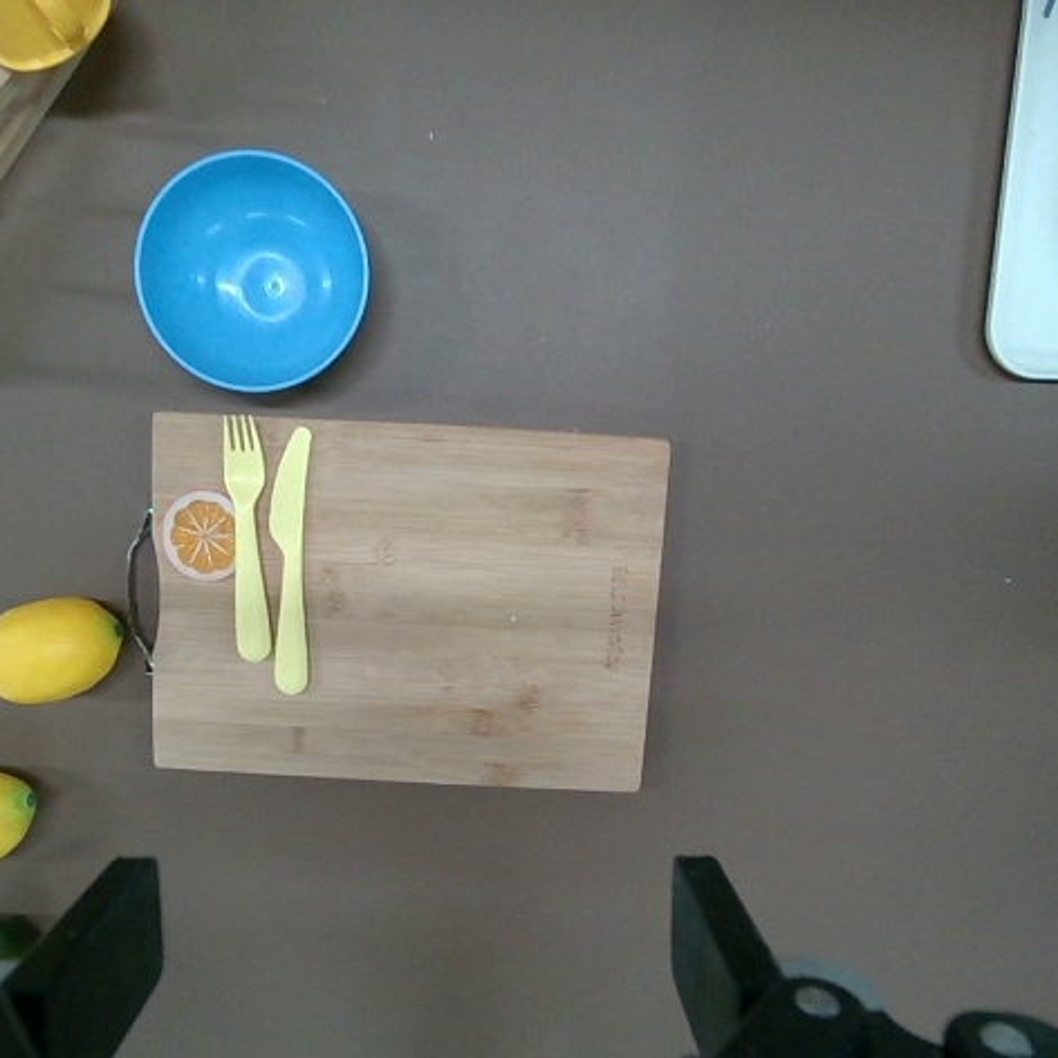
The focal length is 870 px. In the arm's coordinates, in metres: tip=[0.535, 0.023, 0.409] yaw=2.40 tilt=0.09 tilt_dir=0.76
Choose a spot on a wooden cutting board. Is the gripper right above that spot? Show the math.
Wooden cutting board: at (483, 561)
Going straight down, the gripper lands at: (461, 531)
Gap right in the image ≈ 0.013 m
Gap up in the image ≈ -0.019 m
Image right, in the arm's axes = (cos(yaw), sin(yaw)) = (cos(2.40), sin(2.40)) = (-0.737, 0.675)
Image up, in the arm's axes = (-sin(yaw), cos(yaw)) = (-0.675, -0.737)
Move = gap right × image right + gap up × image up = 0.013 × (-0.737, 0.675) + (-0.019) × (-0.675, -0.737) = (0.003, 0.023) m
Goal = tip + move = (0.535, 0.023) + (0.003, 0.023) = (0.538, 0.046) m
Length of the move = √(0.003² + 0.023²) = 0.023 m
Lined up (within 0.02 m)? 0.023 ≥ 0.02, so no
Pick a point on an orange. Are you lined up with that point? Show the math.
Orange: at (200, 525)
Going straight down, the gripper lands at: (461, 531)
Gap right in the image ≈ -0.167 m
Gap up in the image ≈ 0.009 m
Image right, in the arm's axes = (cos(yaw), sin(yaw)) = (cos(2.40), sin(2.40)) = (-0.737, 0.675)
Image up, in the arm's axes = (-sin(yaw), cos(yaw)) = (-0.675, -0.737)
Move = gap right × image right + gap up × image up = -0.167 × (-0.737, 0.675) + 0.009 × (-0.675, -0.737) = (0.117, -0.119) m
Goal = tip + move = (0.535, 0.023) + (0.117, -0.119) = (0.652, -0.096) m
Length of the move = √(0.117² + (-0.119)²) = 0.167 m
Lined up (within 0.02 m)? 0.167 ≥ 0.02, so no
